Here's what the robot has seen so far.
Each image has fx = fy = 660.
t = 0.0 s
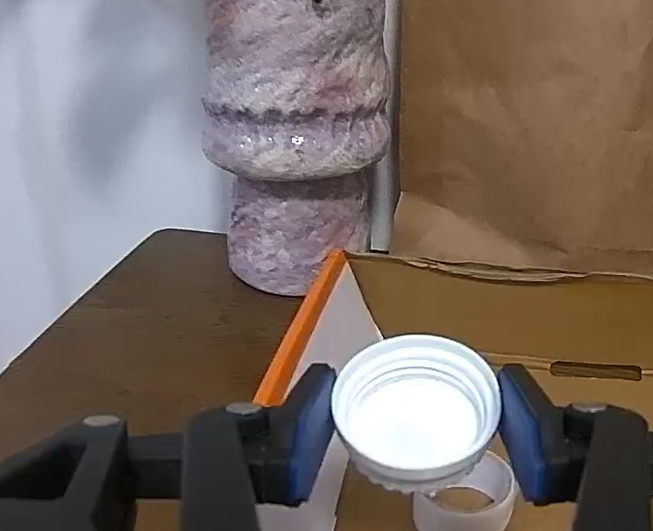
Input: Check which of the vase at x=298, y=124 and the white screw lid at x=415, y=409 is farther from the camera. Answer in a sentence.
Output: I think the vase.
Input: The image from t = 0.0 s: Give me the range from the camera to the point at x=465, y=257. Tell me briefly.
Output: 46.3 centimeters or so.
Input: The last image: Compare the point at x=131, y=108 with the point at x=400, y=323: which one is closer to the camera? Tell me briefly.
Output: Going with the point at x=400, y=323.
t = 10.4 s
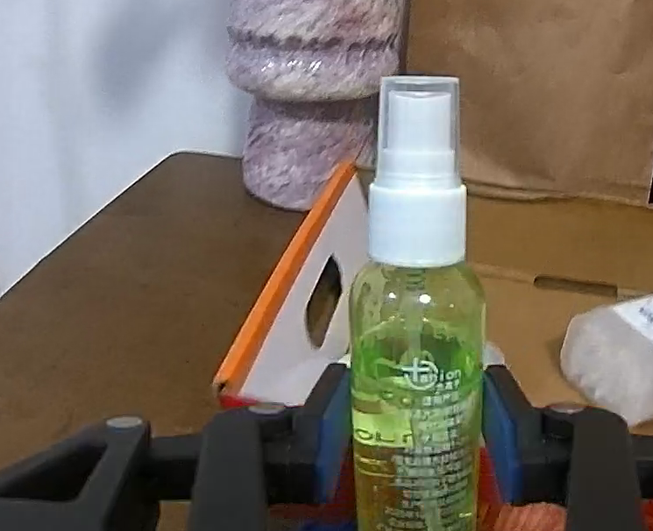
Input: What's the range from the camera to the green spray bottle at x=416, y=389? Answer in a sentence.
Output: I'd estimate 13.3 centimeters.
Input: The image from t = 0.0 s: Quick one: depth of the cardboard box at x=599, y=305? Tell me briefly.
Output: Approximately 36.2 centimeters.
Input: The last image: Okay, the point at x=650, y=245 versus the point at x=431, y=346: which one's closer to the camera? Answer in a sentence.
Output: The point at x=431, y=346 is nearer.
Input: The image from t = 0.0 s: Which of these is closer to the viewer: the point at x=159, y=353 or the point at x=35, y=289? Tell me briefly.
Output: Going with the point at x=159, y=353.
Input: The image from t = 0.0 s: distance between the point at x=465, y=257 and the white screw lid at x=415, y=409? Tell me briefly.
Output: Just about 33.9 centimeters.
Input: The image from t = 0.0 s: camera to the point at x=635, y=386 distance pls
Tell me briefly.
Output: About 36.4 centimeters.
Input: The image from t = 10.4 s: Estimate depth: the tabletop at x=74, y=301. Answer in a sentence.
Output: It's roughly 40.4 centimeters from the lens.
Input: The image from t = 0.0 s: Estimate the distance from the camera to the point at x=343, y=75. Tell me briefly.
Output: Roughly 39.9 centimeters.
